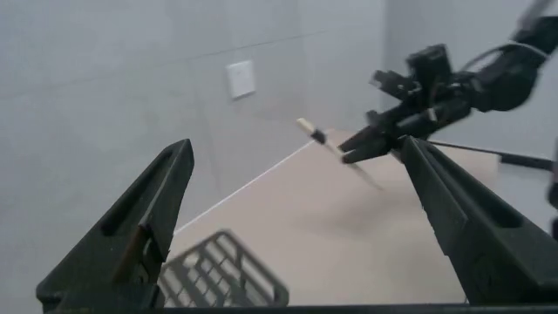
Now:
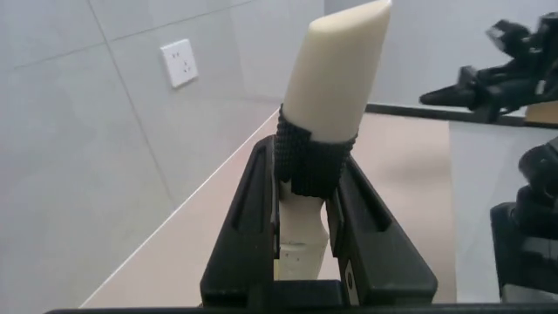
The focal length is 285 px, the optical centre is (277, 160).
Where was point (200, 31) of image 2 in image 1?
[261, 56]
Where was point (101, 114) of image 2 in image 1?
[176, 111]
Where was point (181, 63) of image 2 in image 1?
[243, 79]
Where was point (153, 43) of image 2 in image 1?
[224, 62]
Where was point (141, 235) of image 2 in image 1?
[190, 215]
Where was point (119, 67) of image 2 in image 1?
[194, 77]
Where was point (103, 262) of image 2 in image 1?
hidden
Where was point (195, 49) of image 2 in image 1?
[255, 70]
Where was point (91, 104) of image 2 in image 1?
[171, 102]
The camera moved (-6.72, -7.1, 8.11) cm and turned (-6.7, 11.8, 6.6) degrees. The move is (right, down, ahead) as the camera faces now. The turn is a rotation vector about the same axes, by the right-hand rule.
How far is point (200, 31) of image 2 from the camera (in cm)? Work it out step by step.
Match in image 1: (261, 56)
Lens distortion: small
Without the rotation = (261, 56) rotated by (6.7, -11.8, -6.6) degrees = (183, 18)
Parallax in x = 183 - 200 = -17 px
Pixels from centre = 183 - 277 = -94 px
Depth = (focal length × move right - pixels from centre × move ahead) / parallax = (285 × (-6.72) - (-94) × 8.11) / (-17) = (-1915.2 - (-762.34)) / (-17) = -1152.86 / (-17) = 67.8 cm
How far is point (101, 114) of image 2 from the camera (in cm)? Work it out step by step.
Match in image 1: (176, 111)
Lens distortion: small
Without the rotation = (176, 111) rotated by (6.7, -11.8, -6.6) degrees = (92, 86)
Parallax in y = 86 - 114 = -28 px
Pixels from centre = 86 - 160 = -74 px
Depth = (focal length × move down - pixels from centre × move ahead) / parallax = (285 × (-7.1) - (-74) × 8.11) / (-28) = (-2023.5 - (-600.14)) / (-28) = -1423.36 / (-28) = 50.8 cm
